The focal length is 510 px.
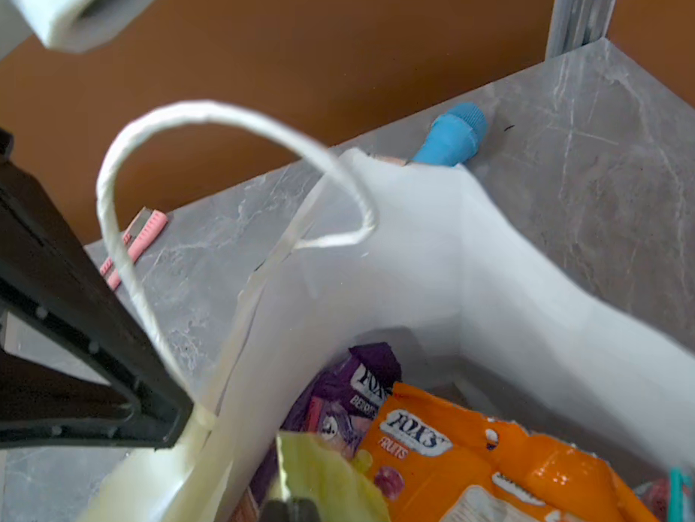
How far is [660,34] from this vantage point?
53.1 cm

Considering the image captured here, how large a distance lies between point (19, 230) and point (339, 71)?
18.81 inches

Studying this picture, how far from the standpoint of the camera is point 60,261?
122 millimetres

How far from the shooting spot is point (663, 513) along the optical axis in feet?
0.632

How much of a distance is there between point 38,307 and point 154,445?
0.048 meters

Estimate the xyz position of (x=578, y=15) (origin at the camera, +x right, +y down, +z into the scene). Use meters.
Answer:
(0.249, -0.255, 0.583)

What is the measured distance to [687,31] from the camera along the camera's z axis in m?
0.502

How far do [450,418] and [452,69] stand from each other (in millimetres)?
464

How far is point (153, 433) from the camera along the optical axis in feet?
0.441

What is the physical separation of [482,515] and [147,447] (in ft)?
0.443

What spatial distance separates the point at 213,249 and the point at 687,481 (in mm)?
422

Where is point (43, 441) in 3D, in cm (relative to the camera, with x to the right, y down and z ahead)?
(-8.1, 4.5, 12.7)

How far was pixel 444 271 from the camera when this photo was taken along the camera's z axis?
239 mm

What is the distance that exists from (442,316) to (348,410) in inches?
2.60

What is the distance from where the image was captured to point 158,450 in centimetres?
13.8

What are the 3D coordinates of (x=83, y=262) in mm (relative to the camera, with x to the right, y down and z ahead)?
(-72, 0, 130)

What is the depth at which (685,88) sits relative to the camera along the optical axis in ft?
1.732

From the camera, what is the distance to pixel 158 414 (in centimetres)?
13.4
